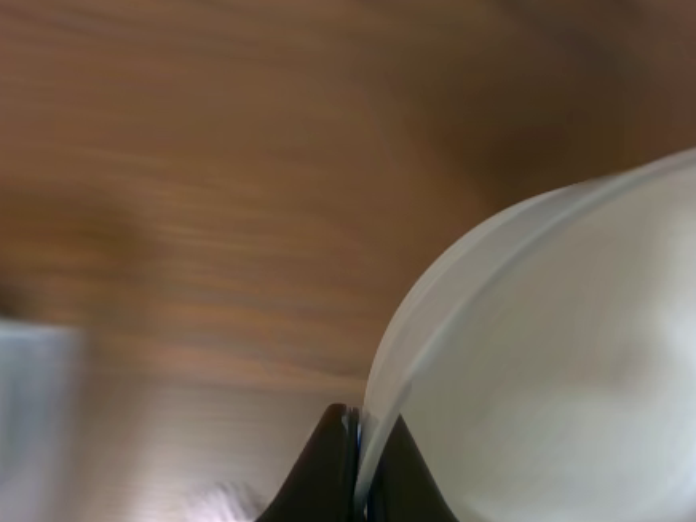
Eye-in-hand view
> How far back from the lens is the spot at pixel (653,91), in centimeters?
32 cm.
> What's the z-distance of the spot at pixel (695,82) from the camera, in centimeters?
32 cm.
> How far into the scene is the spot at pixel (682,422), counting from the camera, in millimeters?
122 mm.
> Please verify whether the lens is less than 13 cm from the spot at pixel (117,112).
No.
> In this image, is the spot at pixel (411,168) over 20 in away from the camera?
No.
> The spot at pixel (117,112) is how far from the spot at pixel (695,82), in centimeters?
36 cm.
